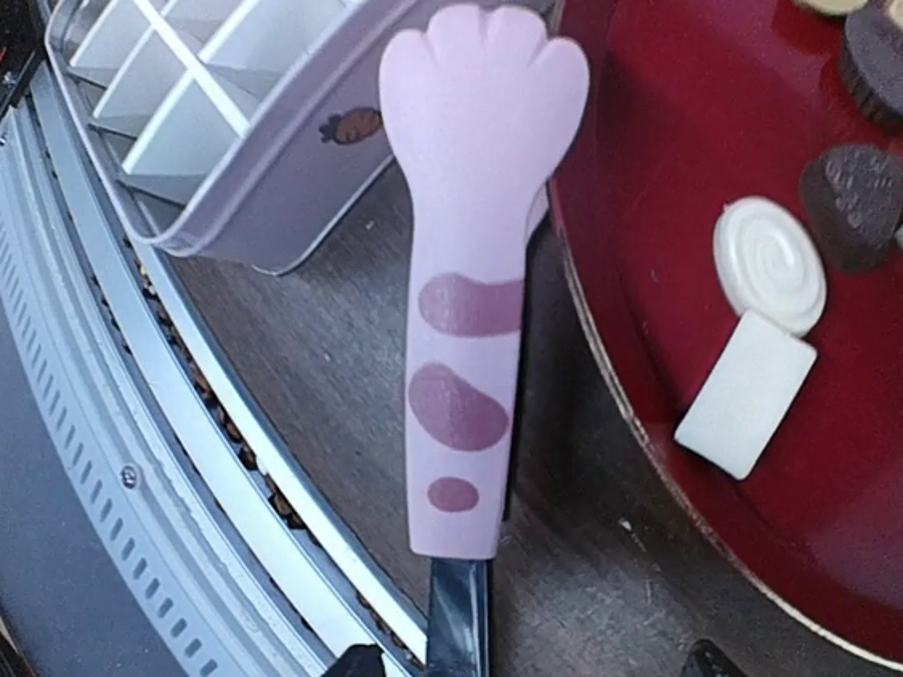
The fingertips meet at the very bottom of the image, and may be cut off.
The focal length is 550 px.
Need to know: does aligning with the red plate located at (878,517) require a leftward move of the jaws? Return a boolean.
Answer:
False
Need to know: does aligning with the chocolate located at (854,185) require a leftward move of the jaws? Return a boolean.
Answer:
False
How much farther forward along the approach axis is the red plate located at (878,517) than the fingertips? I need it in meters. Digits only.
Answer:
0.041
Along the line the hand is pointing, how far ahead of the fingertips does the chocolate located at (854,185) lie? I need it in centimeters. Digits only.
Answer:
6.0
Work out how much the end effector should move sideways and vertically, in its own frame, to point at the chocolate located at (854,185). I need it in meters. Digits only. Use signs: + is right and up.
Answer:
0.081, 0.087
